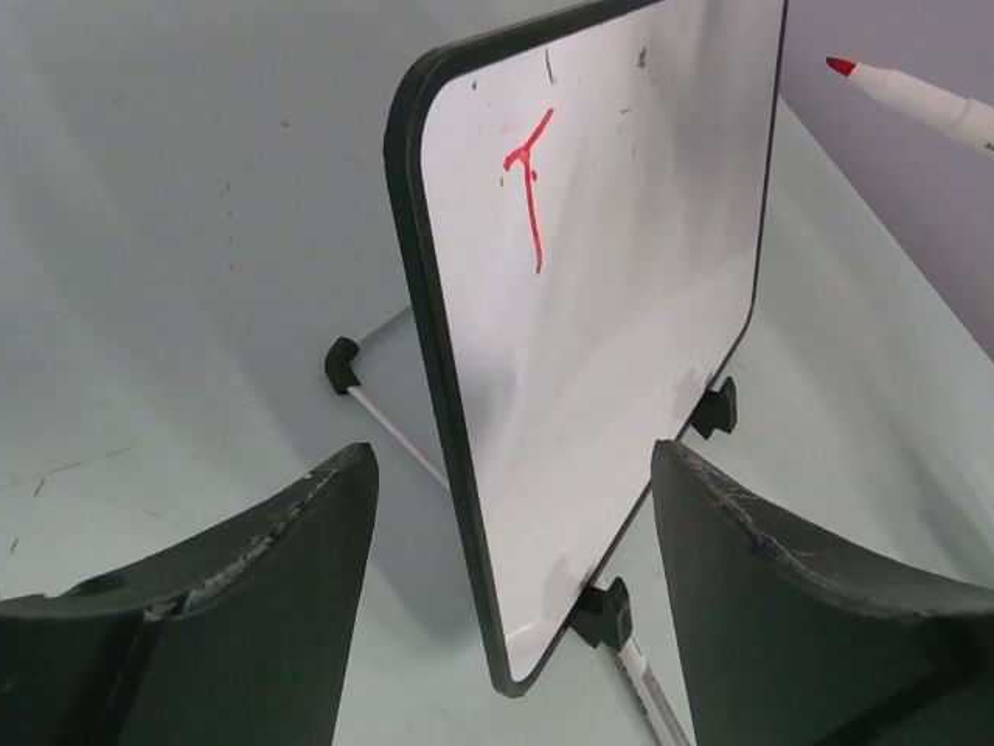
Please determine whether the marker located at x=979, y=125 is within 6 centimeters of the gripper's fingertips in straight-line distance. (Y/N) N.
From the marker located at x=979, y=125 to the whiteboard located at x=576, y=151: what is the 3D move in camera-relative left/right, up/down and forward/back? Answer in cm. 9.8 to the left, 0.1 down and 1.7 forward
